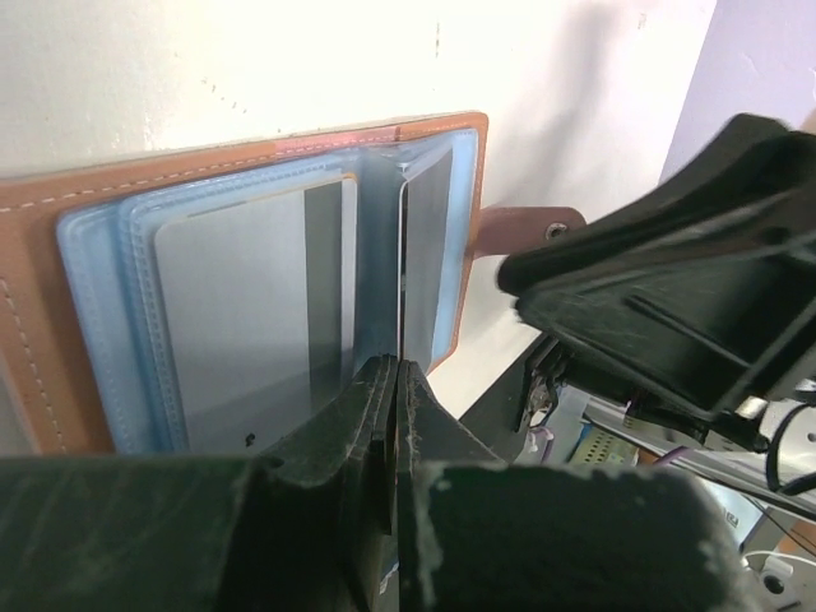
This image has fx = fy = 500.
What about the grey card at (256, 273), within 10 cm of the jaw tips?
yes

